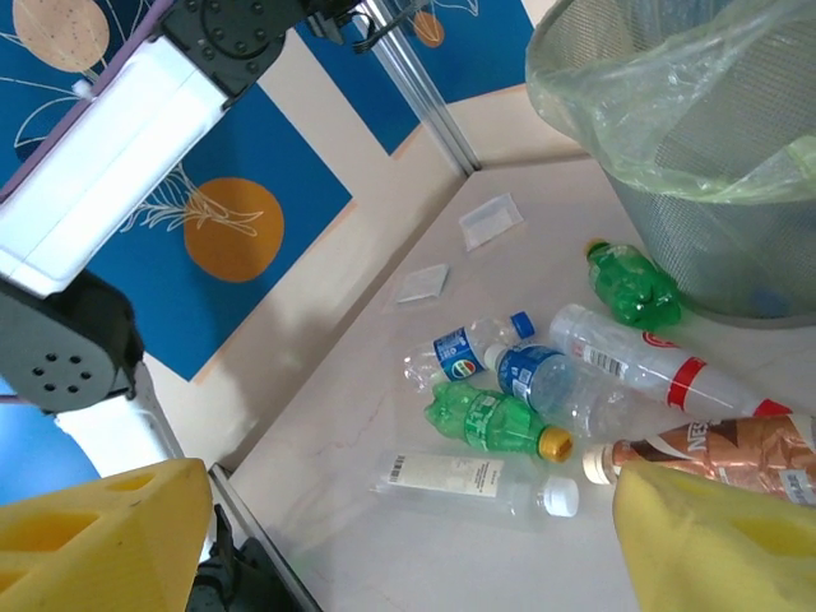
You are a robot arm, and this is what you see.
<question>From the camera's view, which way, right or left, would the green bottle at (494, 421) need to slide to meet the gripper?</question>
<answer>left</answer>
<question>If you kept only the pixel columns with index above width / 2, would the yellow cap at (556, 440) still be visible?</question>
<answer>yes</answer>
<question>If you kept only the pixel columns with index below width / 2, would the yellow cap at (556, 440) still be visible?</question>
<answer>no</answer>
